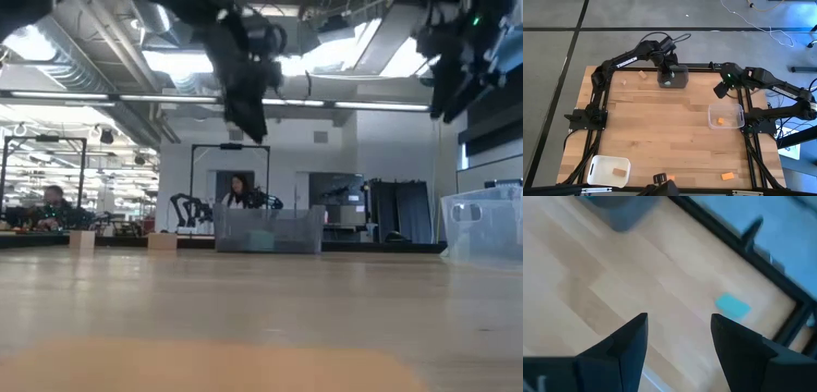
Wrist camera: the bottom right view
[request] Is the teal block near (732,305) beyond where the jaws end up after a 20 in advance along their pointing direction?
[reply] no
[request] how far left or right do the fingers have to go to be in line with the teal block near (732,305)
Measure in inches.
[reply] right: 5 in
